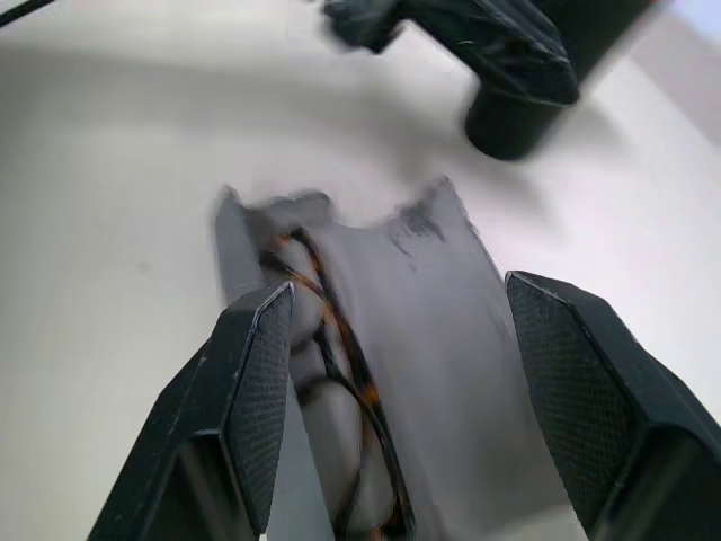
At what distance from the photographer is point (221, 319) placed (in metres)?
0.077

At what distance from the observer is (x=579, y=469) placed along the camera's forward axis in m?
0.071

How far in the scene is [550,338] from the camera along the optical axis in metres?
0.082

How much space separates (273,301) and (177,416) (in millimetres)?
30

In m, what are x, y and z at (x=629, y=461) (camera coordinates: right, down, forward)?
(0.037, 0.026, 0.060)

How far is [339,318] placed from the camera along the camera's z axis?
18.5cm

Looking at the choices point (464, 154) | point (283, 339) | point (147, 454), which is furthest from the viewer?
point (464, 154)

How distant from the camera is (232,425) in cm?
6.2

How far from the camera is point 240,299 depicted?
85mm

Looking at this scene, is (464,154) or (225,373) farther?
(464,154)

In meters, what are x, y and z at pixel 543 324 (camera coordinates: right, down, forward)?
(0.036, 0.010, 0.085)

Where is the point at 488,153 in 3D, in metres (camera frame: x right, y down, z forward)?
(0.086, -0.074, 0.286)

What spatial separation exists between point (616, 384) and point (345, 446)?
0.110 meters

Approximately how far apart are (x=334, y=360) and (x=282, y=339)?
0.087 m

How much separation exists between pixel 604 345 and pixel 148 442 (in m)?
0.067

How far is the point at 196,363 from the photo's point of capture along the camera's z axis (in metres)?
0.068

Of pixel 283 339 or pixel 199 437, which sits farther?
pixel 283 339

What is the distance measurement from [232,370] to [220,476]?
0.015 m

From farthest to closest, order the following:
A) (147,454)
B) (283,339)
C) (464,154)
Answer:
(464,154) → (283,339) → (147,454)

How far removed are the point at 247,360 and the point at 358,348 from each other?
0.371 feet

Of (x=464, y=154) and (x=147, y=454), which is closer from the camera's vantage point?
(x=147, y=454)

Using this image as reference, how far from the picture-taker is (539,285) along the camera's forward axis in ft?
0.289

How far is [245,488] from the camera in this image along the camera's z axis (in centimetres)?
6.5
